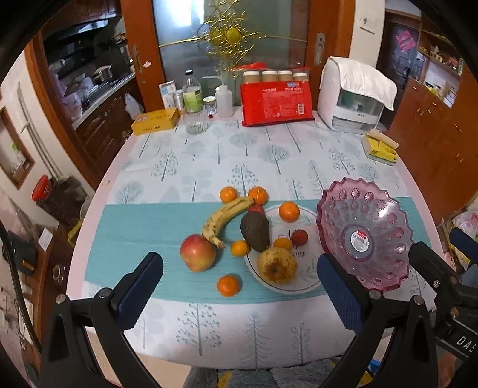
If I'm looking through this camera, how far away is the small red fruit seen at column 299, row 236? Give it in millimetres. 350 mm
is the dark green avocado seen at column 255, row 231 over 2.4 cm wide yep
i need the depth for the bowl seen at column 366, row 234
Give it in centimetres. 36.4 cm
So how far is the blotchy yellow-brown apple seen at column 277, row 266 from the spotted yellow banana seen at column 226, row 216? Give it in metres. 0.149 m
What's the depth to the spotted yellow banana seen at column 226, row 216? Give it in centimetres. 37.9 cm
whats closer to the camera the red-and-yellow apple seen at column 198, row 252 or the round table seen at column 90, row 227 the red-and-yellow apple
